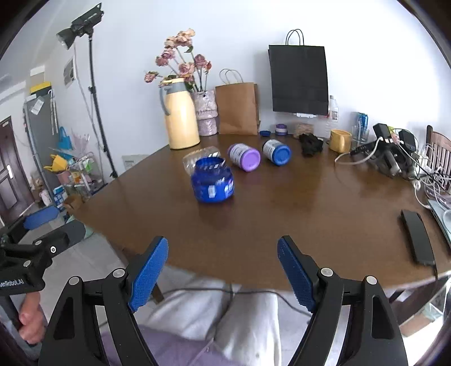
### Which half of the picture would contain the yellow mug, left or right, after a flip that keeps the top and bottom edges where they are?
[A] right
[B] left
B

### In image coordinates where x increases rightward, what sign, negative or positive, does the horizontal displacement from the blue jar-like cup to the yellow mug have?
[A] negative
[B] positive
B

